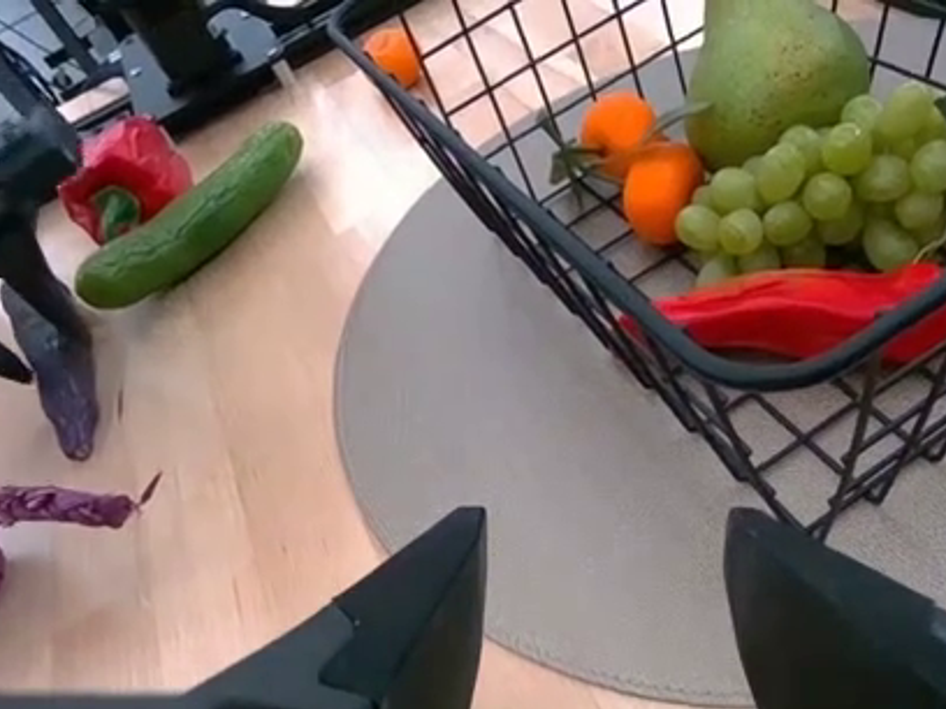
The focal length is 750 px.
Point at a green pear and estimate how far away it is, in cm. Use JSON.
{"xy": [773, 72], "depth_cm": 30.2}
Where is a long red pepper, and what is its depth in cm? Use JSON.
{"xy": [796, 313], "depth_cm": 26.7}
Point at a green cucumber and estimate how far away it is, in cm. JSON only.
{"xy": [195, 214], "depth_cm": 45.1}
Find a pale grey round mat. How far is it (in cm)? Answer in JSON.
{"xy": [564, 466], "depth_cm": 29.6}
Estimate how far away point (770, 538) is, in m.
0.092
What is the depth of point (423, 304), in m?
0.382
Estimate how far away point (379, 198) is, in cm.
46.1
